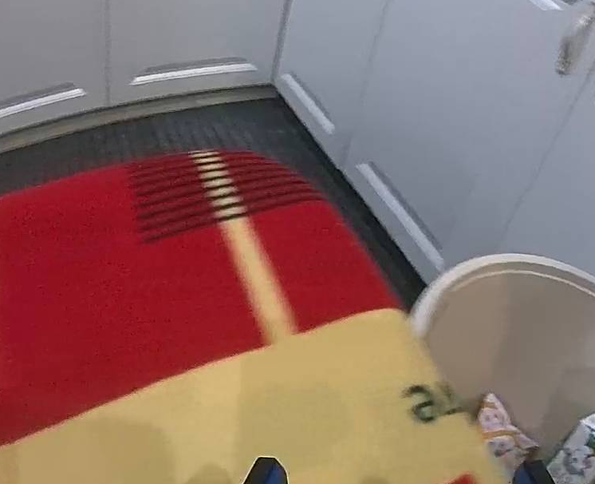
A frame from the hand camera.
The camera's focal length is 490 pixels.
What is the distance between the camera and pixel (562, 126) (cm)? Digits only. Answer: 55.2
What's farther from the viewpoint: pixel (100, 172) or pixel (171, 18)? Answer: pixel (171, 18)
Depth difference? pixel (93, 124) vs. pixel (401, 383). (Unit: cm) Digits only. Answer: 105.7
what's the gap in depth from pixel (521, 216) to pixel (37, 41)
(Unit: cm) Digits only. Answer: 37.2
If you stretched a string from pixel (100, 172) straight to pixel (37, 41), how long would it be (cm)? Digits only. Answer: 102.8
